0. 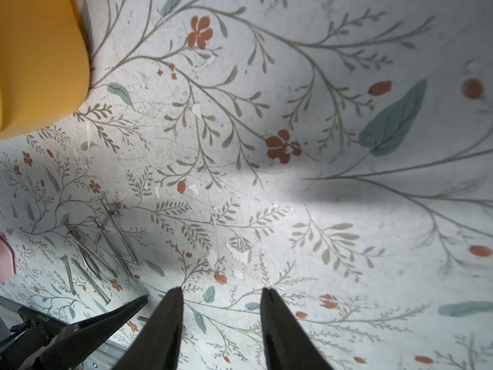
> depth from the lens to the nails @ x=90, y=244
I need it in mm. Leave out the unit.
225
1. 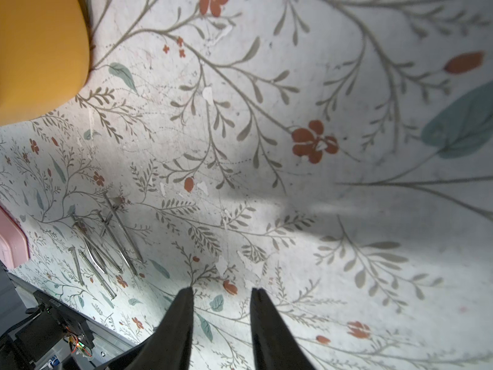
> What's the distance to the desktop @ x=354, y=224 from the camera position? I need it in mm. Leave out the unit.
106
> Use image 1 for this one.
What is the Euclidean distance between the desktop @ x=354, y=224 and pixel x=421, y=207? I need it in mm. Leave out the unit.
25
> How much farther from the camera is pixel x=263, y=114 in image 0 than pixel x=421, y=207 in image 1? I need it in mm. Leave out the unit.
25
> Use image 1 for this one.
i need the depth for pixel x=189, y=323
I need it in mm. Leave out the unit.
86
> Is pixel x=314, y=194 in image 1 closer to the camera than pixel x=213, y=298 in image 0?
Yes.
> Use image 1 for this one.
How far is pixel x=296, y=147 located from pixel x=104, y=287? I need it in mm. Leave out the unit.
294
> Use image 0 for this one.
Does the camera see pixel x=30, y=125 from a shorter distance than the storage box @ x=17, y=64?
No.
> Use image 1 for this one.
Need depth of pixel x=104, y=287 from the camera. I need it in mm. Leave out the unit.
254
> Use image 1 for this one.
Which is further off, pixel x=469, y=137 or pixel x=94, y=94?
pixel x=94, y=94
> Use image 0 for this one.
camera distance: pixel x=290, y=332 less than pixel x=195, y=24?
Yes.
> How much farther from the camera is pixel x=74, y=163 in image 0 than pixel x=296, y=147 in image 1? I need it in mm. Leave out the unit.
83
